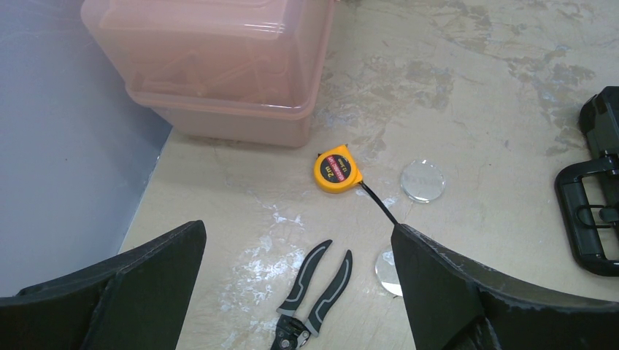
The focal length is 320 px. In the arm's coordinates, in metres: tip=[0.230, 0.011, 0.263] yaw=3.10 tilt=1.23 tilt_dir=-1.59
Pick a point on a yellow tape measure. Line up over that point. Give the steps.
Yellow tape measure: at (338, 175)
Spot straight below the gripper: (316, 275)
Gap right in the picture ≈ 0.029 m
Gap up in the picture ≈ 0.123 m
Picture right, in the arm's axes = (cos(yaw), sin(yaw)) = (cos(3.10), sin(3.10)) = (-0.999, 0.042)
Picture up, in the arm's axes = (-sin(yaw), cos(yaw)) = (-0.042, -0.999)
Move = gap right · picture right + gap up · picture up = 0.029 · (-0.999, 0.042) + 0.123 · (-0.042, -0.999) = (-0.034, -0.122) m
Goal = tip + move = (0.230, 0.011) + (-0.034, -0.122) = (0.196, -0.111) m
Distance to move = √((-0.034)² + (-0.122)²) = 0.127 m
Lined up before moving (within 0.02 m)? 0.127 ≥ 0.02, so no
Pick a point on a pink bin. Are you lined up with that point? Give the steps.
Pink bin: at (217, 60)
Spot straight below the gripper: (316, 275)
Gap right in the picture ≈ -0.085 m
Gap up in the picture ≈ 0.175 m
Picture right, in the arm's axes = (cos(yaw), sin(yaw)) = (cos(3.10), sin(3.10)) = (-0.999, 0.042)
Picture up, in the arm's axes = (-sin(yaw), cos(yaw)) = (-0.042, -0.999)
Move = gap right · picture right + gap up · picture up = -0.085 · (-0.999, 0.042) + 0.175 · (-0.042, -0.999) = (0.078, -0.178) m
Goal = tip + move = (0.230, 0.011) + (0.078, -0.178) = (0.308, -0.167) m
Distance to move = √(0.078² + (-0.178)²) = 0.194 m
Lined up (within 0.02 m)? 0.194 ≥ 0.02, so no
